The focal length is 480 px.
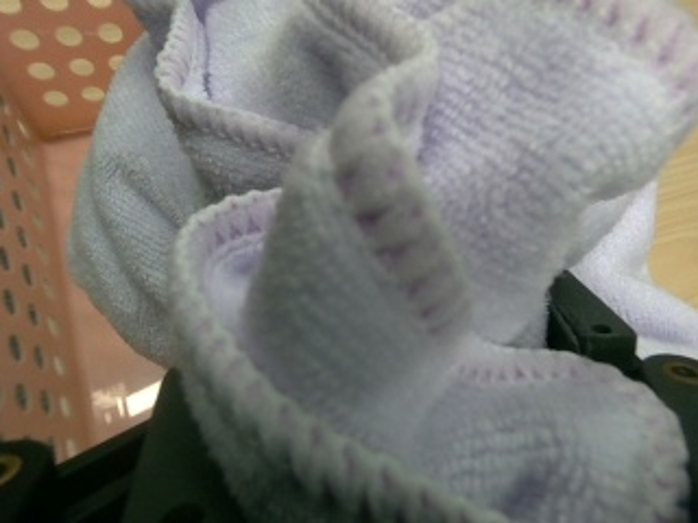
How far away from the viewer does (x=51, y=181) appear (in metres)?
0.222

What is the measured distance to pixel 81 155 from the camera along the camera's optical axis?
0.230 m

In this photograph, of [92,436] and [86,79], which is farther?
[86,79]

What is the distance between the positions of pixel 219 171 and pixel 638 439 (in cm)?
7.7

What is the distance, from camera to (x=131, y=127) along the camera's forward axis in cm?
9.5

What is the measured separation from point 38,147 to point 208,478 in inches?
8.62

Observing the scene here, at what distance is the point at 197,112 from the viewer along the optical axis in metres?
0.083

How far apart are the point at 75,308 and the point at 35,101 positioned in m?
0.093

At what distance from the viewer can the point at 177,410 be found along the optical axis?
0.233 ft

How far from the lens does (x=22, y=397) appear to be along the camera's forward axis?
0.145 metres

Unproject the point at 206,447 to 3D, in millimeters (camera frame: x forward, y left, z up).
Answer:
(64, 19, -25)

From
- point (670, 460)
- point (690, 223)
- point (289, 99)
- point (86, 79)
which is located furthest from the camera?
point (690, 223)

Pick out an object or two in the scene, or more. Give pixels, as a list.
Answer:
- towel (422, 251)

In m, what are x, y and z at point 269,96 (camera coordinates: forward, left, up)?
(0.085, 0.014, 0.029)

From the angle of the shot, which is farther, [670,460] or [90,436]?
[90,436]

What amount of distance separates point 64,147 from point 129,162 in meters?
0.168

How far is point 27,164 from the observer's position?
0.201 meters

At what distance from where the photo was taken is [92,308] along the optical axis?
8.11 inches
